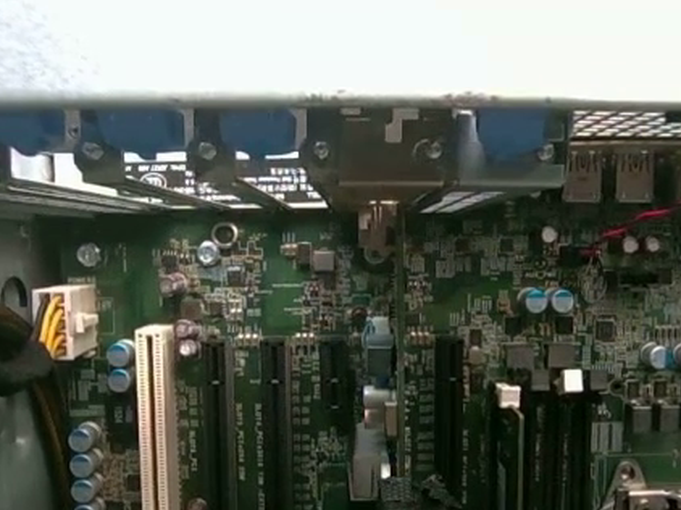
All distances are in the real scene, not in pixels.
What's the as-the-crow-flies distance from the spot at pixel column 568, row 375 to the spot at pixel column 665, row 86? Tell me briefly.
approx 0.149 m
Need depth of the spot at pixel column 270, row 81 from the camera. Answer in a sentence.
The camera is 0.076 m from the spot at pixel column 270, row 81.
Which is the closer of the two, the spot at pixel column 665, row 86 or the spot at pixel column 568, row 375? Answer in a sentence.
The spot at pixel column 665, row 86 is closest.
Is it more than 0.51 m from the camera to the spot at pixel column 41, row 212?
nope
